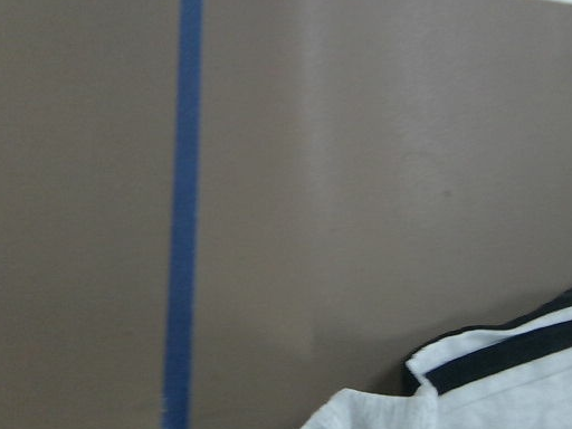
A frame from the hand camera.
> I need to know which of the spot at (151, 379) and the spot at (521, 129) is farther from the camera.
the spot at (521, 129)
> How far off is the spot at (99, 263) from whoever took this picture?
20.1 centimetres
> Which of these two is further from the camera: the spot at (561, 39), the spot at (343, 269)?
the spot at (561, 39)
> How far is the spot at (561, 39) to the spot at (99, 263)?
26.5 centimetres
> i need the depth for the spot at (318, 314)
21.4 centimetres
